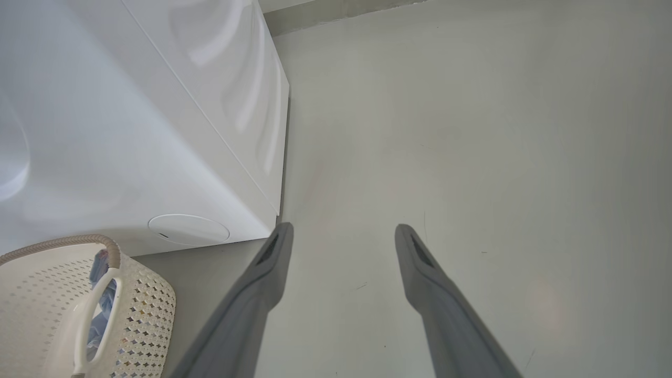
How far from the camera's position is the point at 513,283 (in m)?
0.300

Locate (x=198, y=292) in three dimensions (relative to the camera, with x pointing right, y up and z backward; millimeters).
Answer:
(-217, -161, -390)

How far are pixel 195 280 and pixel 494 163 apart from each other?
504mm

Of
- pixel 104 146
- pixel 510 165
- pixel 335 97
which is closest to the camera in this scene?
pixel 104 146

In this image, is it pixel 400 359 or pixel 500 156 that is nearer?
pixel 400 359

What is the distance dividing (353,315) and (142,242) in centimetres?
34.0

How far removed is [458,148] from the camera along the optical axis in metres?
0.419

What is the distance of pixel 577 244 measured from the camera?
30.5 cm

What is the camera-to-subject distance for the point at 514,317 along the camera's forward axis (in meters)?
0.283

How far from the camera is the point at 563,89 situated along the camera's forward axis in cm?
43.6

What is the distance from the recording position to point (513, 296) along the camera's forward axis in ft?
0.963

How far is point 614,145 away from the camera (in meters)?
0.360

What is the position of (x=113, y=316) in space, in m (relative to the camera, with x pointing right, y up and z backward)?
(-0.250, -0.142, -0.268)

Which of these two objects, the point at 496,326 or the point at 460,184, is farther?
the point at 460,184

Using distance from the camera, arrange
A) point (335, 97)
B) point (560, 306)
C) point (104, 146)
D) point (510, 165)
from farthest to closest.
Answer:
point (335, 97) > point (510, 165) > point (560, 306) > point (104, 146)

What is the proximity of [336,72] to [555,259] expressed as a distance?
1.793 ft

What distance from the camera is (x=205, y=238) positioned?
15.16 inches

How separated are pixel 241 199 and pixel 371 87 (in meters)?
0.386

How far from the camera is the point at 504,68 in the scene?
1.623ft

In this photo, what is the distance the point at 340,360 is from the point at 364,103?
446mm

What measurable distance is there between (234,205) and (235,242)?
0.459 feet

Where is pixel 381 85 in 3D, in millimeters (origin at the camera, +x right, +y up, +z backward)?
(93, 220, -547)

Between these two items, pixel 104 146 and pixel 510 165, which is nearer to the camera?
pixel 104 146
